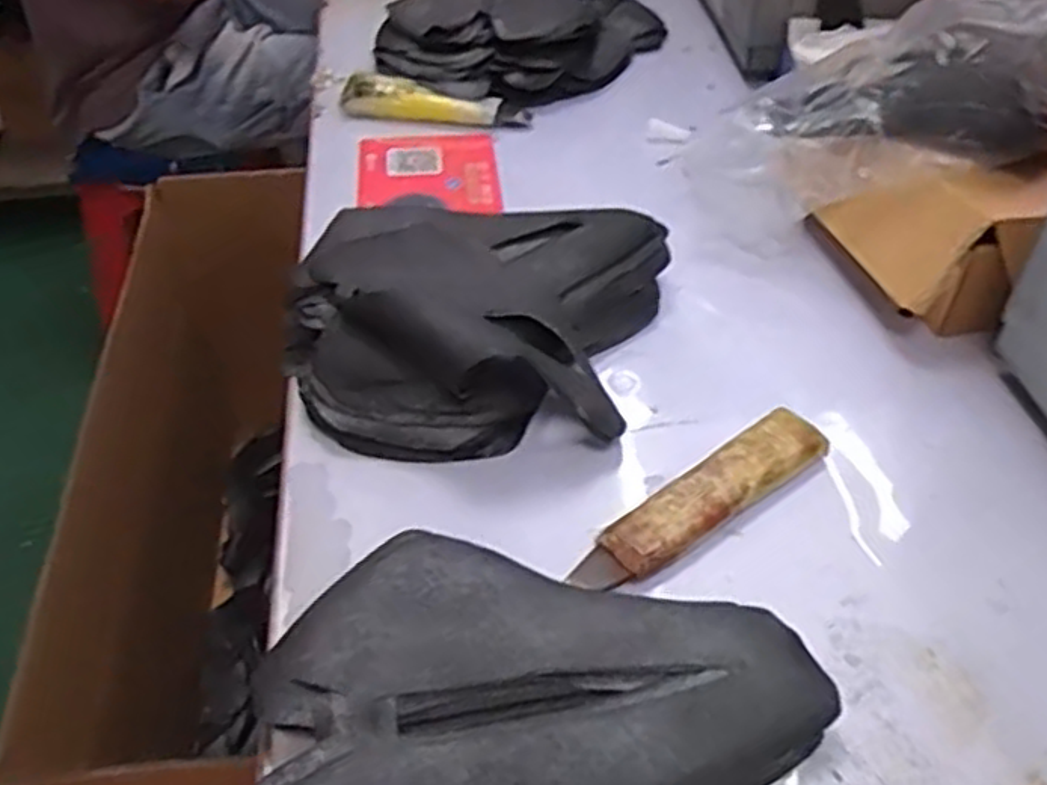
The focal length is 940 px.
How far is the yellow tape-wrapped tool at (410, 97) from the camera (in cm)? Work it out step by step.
Edge pixels: (340, 92), (499, 110)
Actual size parallel to the image plane ≈ 14.5 cm
Apparent size = √((499 - 340)² + (110 - 92)²) = 160 px
Distance = focal length · actual size / apparent size = 940 · 14.5 / 160 = 85.2 cm
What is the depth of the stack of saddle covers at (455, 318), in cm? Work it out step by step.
Edge pixels: (289, 314), (657, 314)
Actual size parallel to the image plane ≈ 24.4 cm
Apparent size = 657 - 289 = 368 px
Distance = focal length · actual size / apparent size = 940 · 24.4 / 368 = 62.3 cm
